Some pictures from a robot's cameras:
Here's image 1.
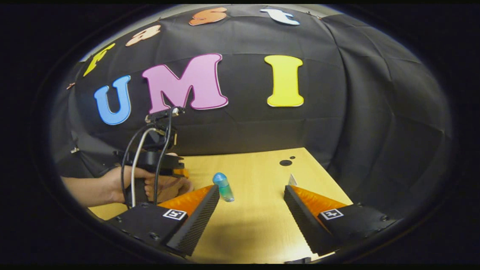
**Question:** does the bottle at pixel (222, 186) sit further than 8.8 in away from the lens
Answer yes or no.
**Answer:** yes

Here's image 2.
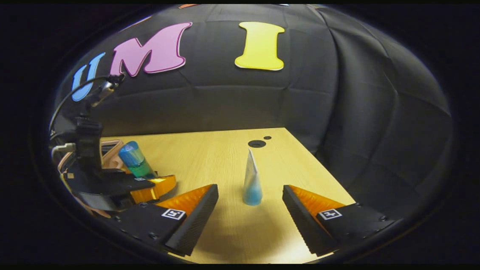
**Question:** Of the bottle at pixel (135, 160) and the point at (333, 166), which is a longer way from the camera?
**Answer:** the point at (333, 166)

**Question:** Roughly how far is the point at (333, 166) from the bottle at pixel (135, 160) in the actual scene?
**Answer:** 29.3 in

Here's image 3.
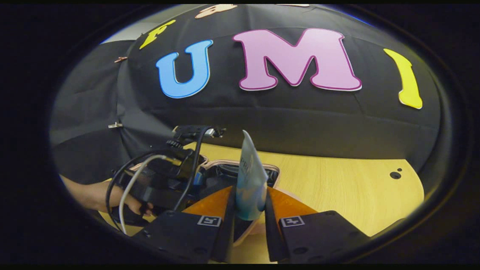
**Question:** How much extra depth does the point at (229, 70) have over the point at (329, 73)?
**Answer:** 5.1 in

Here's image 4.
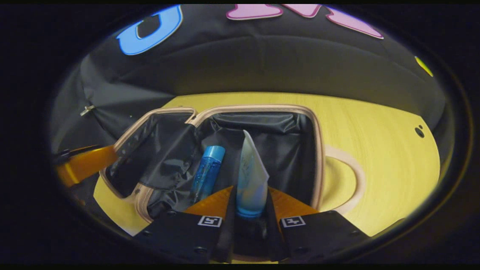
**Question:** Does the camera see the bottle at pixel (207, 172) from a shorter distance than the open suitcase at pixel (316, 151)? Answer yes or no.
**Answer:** no

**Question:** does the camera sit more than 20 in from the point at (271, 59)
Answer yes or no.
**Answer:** no

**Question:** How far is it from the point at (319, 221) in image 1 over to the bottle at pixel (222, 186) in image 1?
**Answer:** 11.8 in

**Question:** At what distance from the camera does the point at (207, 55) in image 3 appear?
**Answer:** 16.0 in

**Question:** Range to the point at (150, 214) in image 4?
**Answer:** 5.8 in

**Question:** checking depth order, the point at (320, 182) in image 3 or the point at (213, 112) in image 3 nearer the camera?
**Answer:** the point at (320, 182) in image 3

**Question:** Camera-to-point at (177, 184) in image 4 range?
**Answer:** 8.5 in

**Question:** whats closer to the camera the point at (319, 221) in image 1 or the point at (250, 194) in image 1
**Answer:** the point at (319, 221) in image 1

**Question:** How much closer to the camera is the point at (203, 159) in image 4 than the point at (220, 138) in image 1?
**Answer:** 14.3 in

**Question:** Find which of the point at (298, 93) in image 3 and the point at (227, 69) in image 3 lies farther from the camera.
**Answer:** the point at (227, 69) in image 3

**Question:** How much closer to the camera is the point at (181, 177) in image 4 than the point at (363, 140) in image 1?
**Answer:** 9.6 in

